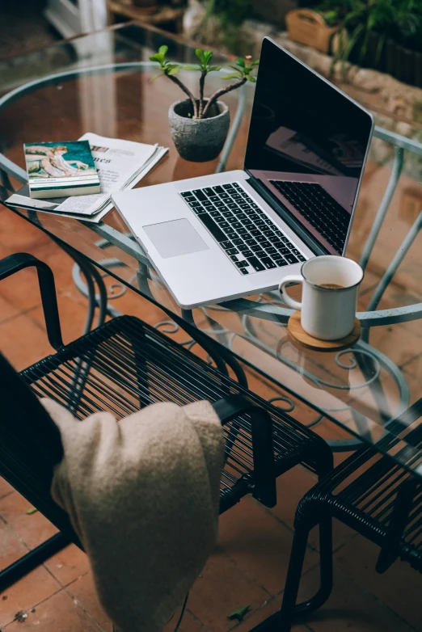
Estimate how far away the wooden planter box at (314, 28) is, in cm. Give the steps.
Edge pixels: (285, 18), (332, 36)
True span ≈ 26.5 cm
Apparent span = sqrt((332 - 285)^2 + (36 - 18)^2) = 50 px
Focal length ≈ 690 px
Depth = focal length * true span / apparent span = 690 * 26.5 / 50 = 365.7 cm
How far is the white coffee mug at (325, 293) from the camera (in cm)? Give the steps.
Edge pixels: (324, 255), (324, 341)
True span ≈ 14.2 cm
Apparent span = 341 - 255 = 86 px
Depth = focal length * true span / apparent span = 690 * 14.2 / 86 = 113.9 cm
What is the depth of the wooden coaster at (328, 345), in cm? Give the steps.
Edge pixels: (287, 328), (360, 337)
True span ≈ 12.4 cm
Apparent span = sqrt((360 - 287)^2 + (337 - 328)^2) = 74 px
Depth = focal length * true span / apparent span = 690 * 12.4 / 74 = 115.6 cm
